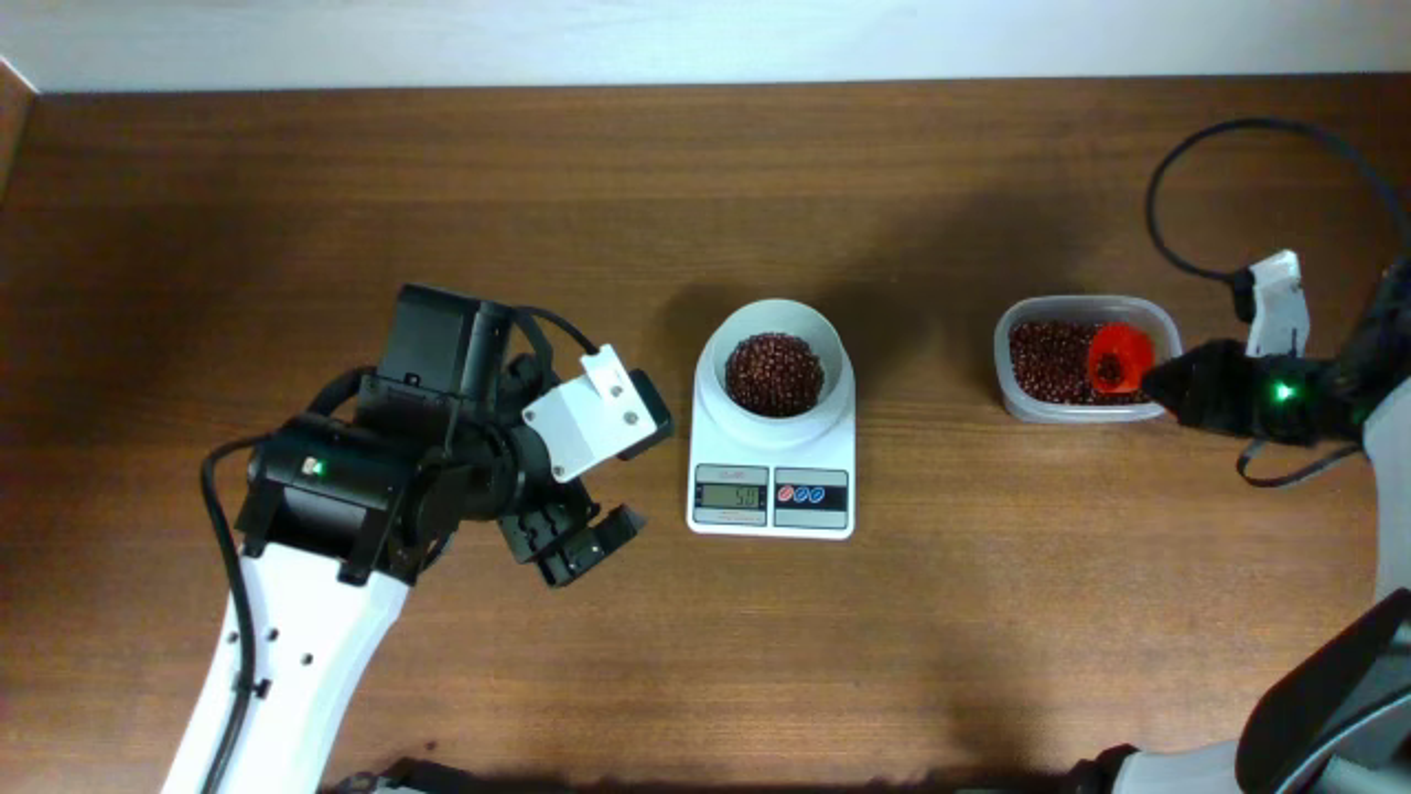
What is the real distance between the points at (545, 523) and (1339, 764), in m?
0.42
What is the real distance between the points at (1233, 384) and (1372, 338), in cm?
12.6
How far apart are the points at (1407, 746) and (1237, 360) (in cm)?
32.6
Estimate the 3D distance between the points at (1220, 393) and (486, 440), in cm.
50.7
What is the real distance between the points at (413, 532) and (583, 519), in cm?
15.0
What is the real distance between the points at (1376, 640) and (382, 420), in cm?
46.2
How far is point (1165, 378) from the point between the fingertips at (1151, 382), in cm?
1.9
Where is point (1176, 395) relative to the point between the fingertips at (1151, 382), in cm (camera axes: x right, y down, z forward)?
0.5, 1.1, -3.0
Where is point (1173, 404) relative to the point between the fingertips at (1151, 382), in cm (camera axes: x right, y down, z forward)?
0.1, 1.8, -3.6
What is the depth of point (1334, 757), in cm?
44.4
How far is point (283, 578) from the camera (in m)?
0.43
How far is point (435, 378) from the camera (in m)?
0.50
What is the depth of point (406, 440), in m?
0.46
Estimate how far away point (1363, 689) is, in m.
0.43
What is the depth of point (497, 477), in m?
0.56
